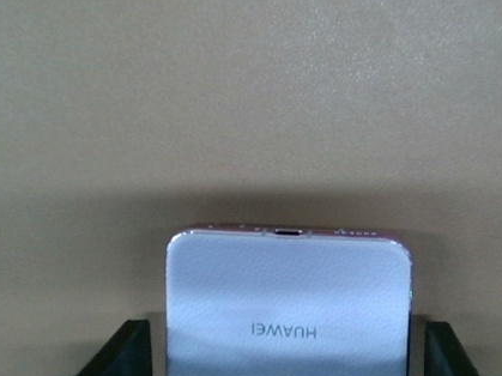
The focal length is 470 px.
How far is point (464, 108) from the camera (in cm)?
14.8
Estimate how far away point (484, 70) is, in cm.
14.7
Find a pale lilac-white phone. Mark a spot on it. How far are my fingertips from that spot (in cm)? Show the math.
Where the fingertips would meet: pixel (288, 331), depth ≈ 16.4 cm
Pale lilac-white phone: pixel (288, 319), depth ≈ 13.5 cm
Forward = object depth - fingertip depth = 13.5 - 16.4 = -2.9 cm
Right of the fingertips ≈ 0.2 cm
Down from the fingertips ≈ -1.5 cm
Total distance = √(forward² + right² + down²) = √((-2.9)² + 0.2² + (-1.5)²) = 3.3 cm
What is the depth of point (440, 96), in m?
0.148
